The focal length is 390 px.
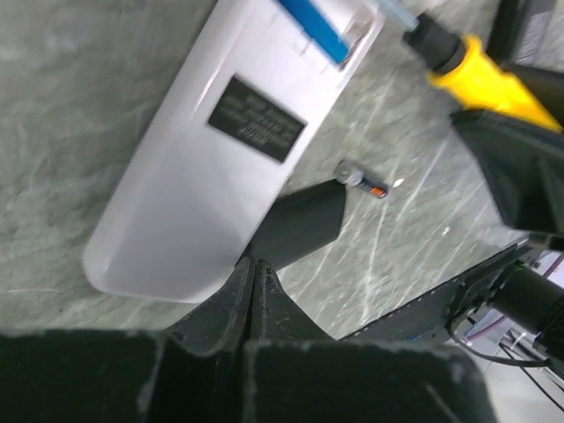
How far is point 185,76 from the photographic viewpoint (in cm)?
11.2

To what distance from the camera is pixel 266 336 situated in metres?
0.075

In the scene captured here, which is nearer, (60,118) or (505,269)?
(60,118)

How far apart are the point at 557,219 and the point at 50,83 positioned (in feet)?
0.664

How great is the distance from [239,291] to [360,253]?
155 millimetres

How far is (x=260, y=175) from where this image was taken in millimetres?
138

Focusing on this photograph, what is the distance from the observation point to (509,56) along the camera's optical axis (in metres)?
0.208

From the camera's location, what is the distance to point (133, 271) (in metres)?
0.127

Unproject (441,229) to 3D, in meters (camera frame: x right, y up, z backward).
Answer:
(0.125, -0.014, -0.304)

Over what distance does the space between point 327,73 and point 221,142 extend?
44 mm

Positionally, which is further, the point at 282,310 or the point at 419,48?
the point at 419,48

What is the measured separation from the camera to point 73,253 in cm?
12.9

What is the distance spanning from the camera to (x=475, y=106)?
5.76 inches

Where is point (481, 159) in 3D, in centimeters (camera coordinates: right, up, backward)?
(8.6, 2.2, -16.7)

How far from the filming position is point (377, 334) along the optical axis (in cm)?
33.2

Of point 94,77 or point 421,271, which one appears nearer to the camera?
point 94,77

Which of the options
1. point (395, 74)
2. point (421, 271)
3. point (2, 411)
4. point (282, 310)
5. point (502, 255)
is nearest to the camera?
point (2, 411)

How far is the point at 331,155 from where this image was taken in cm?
18.3

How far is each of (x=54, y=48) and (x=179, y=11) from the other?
36 millimetres

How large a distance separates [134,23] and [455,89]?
10.8 centimetres

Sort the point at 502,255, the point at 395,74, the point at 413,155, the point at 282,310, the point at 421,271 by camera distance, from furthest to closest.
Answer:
the point at 502,255 → the point at 421,271 → the point at 413,155 → the point at 395,74 → the point at 282,310

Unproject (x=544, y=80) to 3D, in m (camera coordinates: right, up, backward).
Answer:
(0.100, 0.050, -0.149)

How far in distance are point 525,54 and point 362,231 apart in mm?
131
